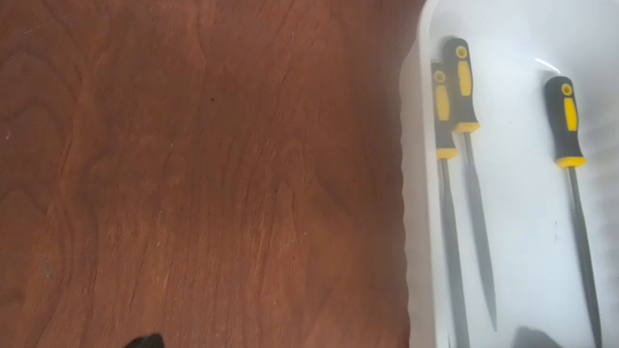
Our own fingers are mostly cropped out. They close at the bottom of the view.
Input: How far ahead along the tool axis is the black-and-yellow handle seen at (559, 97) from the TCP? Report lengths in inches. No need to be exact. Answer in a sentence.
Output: Along the tool axis, the black-and-yellow handle seen at (559, 97) sits beyond the tool tip by 7 inches.
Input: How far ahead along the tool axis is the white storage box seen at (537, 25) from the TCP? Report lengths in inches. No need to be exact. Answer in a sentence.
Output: Along the tool axis, the white storage box seen at (537, 25) sits beyond the tool tip by 8 inches.
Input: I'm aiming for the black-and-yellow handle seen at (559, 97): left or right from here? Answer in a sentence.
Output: Relative to the gripper, the black-and-yellow handle seen at (559, 97) is on the right.
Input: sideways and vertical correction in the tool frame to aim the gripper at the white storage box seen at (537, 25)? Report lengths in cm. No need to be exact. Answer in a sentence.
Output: To center the white storage box seen at (537, 25) on the tool axis, the gripper moves 14 centimetres to the right and 3 centimetres up.
